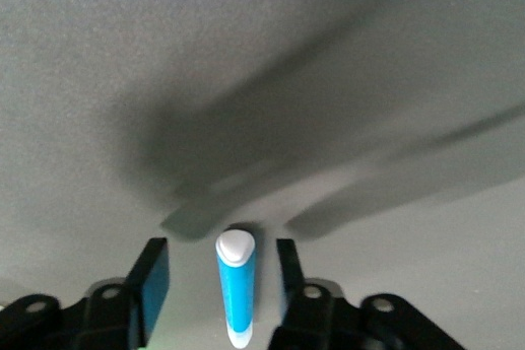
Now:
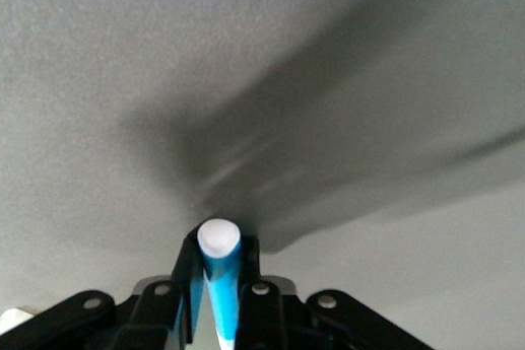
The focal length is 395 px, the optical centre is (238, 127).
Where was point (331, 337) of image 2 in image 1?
on the gripper
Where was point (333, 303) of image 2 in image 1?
on the gripper
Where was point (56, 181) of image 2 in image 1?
[43, 188]
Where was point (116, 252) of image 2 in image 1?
[97, 251]
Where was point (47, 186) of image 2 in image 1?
[33, 192]
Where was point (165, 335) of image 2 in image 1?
on the gripper
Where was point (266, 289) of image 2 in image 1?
on the gripper
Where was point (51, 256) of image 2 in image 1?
[32, 254]
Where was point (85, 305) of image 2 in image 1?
on the gripper
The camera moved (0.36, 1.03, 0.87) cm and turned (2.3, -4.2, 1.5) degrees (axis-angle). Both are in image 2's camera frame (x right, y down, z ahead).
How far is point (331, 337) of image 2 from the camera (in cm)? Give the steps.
Match in image 1: it moves with the camera, so can't triangulate
Depth ~ 10.1 cm
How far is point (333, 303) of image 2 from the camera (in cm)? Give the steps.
Match in image 1: it moves with the camera, so can't triangulate
Depth ~ 10.7 cm
